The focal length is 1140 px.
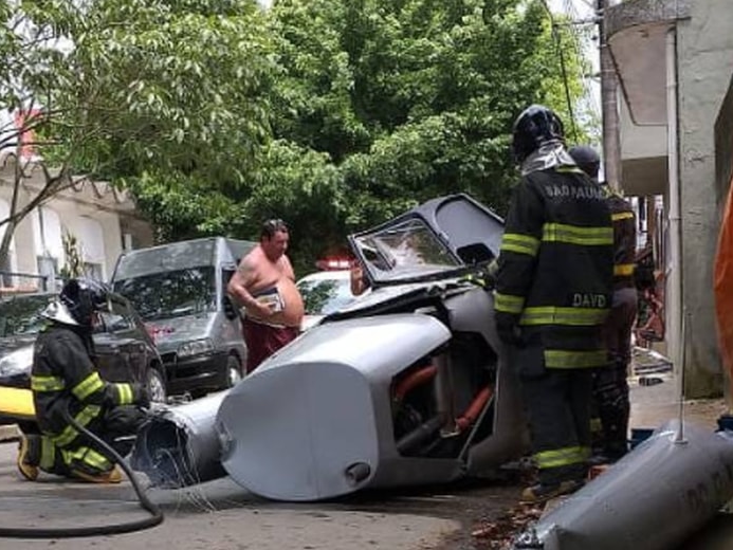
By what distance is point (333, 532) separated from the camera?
16.1 ft

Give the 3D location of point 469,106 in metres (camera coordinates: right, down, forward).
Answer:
(1.81, -2.98, 20.15)

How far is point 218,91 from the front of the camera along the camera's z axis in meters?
12.9

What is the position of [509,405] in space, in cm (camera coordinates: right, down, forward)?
(72, 66, 576)

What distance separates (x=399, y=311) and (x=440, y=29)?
15.9 m

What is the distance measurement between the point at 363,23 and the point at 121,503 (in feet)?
52.5

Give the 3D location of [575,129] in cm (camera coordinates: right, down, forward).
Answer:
(424, -294, 2309)

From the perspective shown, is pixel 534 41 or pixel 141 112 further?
pixel 534 41

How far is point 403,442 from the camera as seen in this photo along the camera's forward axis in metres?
5.52

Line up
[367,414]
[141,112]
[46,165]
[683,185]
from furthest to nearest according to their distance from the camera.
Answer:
[46,165] → [141,112] → [683,185] → [367,414]

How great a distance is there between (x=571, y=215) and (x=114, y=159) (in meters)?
9.74

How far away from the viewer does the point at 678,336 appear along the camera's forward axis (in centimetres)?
914

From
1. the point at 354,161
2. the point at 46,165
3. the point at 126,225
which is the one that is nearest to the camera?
the point at 46,165

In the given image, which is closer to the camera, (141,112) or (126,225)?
(141,112)

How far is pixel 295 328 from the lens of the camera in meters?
8.46

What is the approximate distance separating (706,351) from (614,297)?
3.22 metres

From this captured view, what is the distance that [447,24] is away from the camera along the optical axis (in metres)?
21.4

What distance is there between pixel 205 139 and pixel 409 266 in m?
6.72

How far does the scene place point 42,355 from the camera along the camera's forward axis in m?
6.60

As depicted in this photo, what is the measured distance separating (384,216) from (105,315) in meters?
9.36

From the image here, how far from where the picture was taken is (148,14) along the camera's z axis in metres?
12.9

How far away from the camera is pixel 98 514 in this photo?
5510 mm

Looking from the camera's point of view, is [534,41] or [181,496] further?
[534,41]
